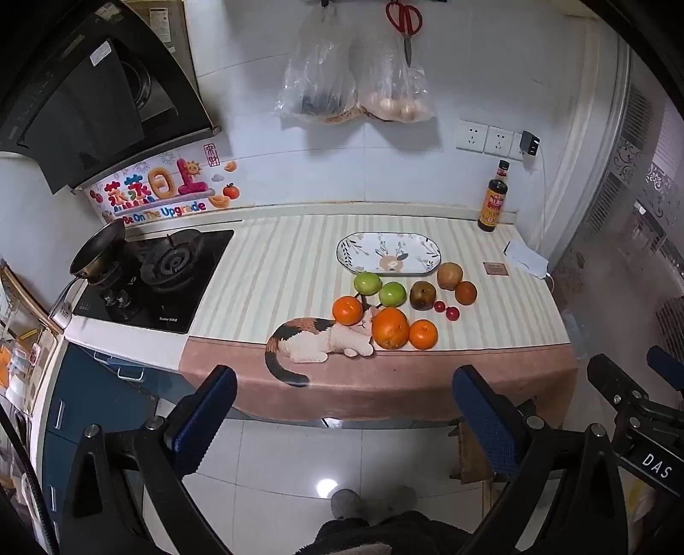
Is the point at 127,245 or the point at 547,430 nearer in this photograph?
the point at 547,430

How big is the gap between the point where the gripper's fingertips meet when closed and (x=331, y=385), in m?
0.391

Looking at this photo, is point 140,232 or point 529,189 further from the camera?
point 140,232

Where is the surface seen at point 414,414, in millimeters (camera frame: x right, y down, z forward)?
(167, 295, 556)

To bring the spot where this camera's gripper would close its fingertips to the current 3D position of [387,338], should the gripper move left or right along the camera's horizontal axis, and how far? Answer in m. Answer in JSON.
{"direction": "right", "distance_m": 0.083}

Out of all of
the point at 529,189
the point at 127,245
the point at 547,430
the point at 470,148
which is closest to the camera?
the point at 547,430

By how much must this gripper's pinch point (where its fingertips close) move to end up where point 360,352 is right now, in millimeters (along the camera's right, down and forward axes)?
(35, 94, 400)

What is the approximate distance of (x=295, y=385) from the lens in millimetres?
492

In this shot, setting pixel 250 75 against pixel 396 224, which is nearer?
pixel 250 75

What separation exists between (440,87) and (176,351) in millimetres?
945

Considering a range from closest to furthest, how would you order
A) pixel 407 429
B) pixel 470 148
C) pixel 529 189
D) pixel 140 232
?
pixel 470 148
pixel 529 189
pixel 140 232
pixel 407 429

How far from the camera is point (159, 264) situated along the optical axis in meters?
0.709

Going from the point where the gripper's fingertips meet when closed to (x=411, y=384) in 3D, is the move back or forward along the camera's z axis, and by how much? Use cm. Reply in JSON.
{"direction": "forward", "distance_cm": 35.0}

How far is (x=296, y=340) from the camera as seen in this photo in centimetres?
55.6

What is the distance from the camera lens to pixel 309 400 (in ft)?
1.724

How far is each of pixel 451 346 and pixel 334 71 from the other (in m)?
0.649

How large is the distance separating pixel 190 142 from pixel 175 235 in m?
0.352

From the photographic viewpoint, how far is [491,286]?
622mm

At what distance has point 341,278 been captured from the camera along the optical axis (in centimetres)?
66.1

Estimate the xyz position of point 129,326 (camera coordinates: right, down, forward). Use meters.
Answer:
(-0.640, 0.110, 0.585)

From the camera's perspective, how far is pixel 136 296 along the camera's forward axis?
0.655 meters

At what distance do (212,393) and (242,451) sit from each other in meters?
1.270

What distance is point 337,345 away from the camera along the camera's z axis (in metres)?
0.545

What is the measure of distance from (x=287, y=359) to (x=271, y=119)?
624mm

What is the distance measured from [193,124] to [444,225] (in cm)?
81.2

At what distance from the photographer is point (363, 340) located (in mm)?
548

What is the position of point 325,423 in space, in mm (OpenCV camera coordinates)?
(-80, 575, 1021)
